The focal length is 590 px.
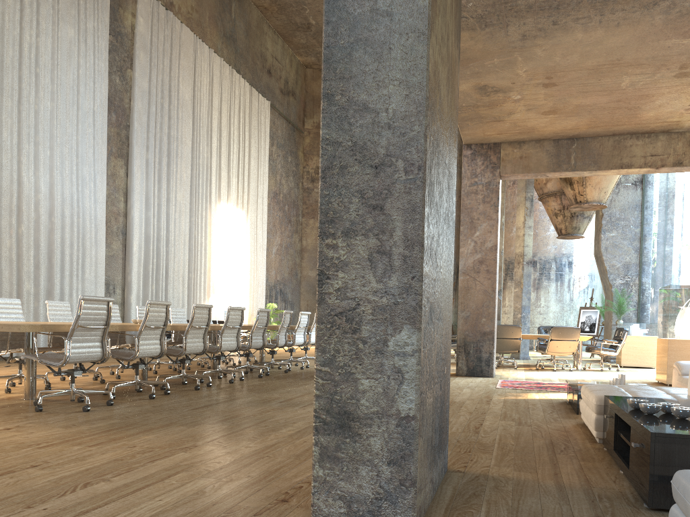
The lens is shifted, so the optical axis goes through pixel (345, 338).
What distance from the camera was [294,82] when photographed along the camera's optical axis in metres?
23.8

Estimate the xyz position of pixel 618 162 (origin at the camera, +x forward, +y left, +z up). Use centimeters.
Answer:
(916, -424, 272)

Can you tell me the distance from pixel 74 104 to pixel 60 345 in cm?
697

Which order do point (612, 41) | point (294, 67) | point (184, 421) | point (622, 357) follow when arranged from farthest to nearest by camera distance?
point (294, 67) > point (622, 357) > point (612, 41) > point (184, 421)

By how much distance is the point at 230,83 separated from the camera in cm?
1827

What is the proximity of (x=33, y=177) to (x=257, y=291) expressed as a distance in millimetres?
10101

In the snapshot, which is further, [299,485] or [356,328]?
[299,485]

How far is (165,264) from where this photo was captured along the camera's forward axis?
50.2ft

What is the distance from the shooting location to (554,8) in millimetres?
5573

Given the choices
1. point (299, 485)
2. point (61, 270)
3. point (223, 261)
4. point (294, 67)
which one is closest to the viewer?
point (299, 485)

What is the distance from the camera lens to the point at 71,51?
39.0 ft

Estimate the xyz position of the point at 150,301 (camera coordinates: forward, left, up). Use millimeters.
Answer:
(6054, 1987, 381)

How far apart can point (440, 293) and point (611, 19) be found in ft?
15.1

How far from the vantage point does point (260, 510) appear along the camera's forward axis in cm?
261

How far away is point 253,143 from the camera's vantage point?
20.0m

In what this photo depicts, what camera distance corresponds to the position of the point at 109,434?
4221 millimetres

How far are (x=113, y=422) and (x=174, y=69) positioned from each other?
525 inches

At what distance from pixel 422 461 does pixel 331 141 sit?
139 cm

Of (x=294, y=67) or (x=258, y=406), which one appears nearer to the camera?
(x=258, y=406)

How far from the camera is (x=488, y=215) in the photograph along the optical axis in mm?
9727

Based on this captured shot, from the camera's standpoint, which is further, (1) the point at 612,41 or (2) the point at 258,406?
(1) the point at 612,41

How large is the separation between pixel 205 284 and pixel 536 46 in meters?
12.5

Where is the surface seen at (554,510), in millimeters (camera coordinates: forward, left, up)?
(2719, -961, -791)
